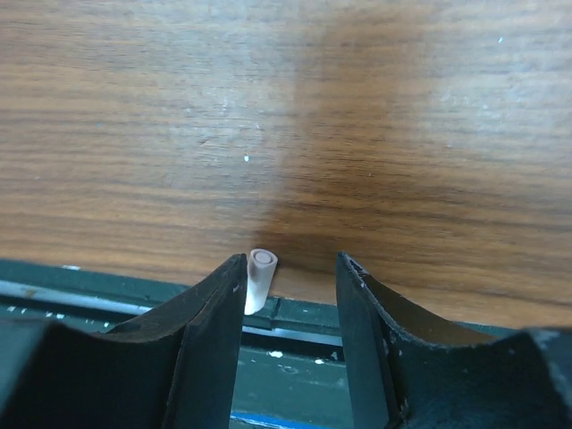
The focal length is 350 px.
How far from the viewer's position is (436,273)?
0.478ft

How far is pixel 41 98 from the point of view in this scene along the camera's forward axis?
0.139 meters

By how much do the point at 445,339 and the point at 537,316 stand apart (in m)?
0.113

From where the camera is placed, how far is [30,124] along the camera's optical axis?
5.78 inches

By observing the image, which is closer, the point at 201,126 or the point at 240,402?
the point at 201,126

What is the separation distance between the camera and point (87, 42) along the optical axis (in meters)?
0.125

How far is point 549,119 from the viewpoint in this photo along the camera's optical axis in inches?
4.29

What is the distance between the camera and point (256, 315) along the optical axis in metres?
0.180

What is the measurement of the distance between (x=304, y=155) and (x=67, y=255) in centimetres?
14.1

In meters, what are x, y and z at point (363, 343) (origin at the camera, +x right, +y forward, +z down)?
(0.017, 0.086, 0.030)

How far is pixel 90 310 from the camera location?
8.12 inches

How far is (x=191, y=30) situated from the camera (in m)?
0.116

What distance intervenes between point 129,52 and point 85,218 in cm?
8.5

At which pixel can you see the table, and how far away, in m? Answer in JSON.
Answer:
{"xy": [357, 134], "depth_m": 0.123}

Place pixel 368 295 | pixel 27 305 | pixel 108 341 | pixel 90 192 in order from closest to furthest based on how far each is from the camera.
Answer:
pixel 108 341
pixel 368 295
pixel 90 192
pixel 27 305

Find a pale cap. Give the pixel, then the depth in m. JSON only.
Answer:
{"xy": [261, 276], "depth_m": 0.155}

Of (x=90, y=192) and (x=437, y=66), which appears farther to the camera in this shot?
(x=90, y=192)

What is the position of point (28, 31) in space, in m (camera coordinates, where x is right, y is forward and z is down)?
(-0.097, 0.127, -0.069)

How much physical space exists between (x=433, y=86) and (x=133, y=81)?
4.15 inches
